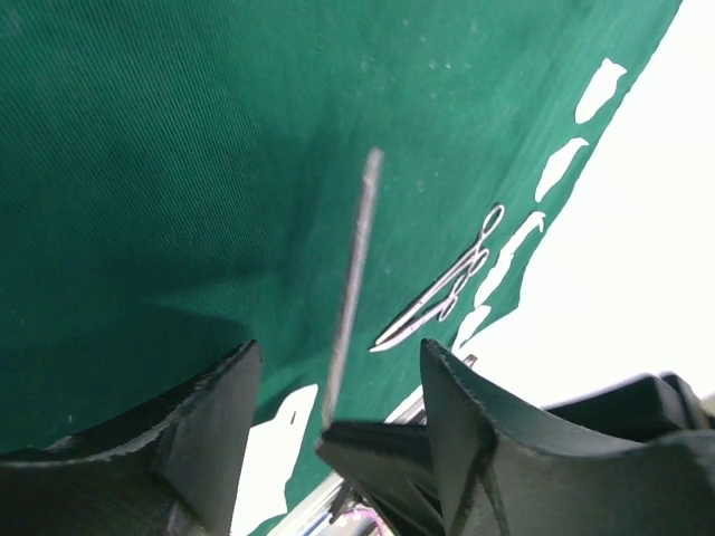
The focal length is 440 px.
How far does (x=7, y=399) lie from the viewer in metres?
0.09

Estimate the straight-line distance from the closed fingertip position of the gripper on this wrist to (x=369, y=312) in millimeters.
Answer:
84

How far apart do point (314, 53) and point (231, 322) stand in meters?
0.08

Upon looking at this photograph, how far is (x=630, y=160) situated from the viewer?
0.61m

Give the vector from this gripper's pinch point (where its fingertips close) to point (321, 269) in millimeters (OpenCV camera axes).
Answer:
(-8, -25, 18)

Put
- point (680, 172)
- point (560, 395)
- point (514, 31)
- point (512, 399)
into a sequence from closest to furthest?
1. point (512, 399)
2. point (514, 31)
3. point (680, 172)
4. point (560, 395)

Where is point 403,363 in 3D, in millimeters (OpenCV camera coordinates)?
(32, 74, 353)

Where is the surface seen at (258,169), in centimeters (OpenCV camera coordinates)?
(-2.7, -2.7, 11.2)

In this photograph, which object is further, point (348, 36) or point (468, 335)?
point (468, 335)

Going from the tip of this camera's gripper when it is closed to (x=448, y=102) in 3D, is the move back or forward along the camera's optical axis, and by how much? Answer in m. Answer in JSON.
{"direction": "forward", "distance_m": 0.023}

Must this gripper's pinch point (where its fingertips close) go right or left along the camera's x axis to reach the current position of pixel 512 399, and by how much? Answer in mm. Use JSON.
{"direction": "right", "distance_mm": 39}

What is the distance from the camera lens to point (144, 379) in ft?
0.40

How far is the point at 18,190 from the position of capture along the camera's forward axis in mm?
72

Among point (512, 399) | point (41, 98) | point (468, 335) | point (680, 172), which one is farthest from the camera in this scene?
point (680, 172)

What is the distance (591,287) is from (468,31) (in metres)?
0.60

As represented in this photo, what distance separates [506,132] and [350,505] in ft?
1.40

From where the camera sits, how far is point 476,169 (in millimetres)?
237

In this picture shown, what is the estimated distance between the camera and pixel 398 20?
4.79 inches

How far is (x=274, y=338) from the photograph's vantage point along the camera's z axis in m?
0.17

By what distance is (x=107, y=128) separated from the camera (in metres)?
0.08

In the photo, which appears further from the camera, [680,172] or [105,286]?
[680,172]

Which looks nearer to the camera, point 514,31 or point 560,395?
point 514,31

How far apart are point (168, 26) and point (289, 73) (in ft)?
0.10

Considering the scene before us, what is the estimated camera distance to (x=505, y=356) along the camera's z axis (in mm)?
746

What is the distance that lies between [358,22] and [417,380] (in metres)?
0.37

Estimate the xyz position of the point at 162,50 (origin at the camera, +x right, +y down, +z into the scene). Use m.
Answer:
(-0.036, -0.040, 0.078)

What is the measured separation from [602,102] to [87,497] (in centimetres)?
46.9
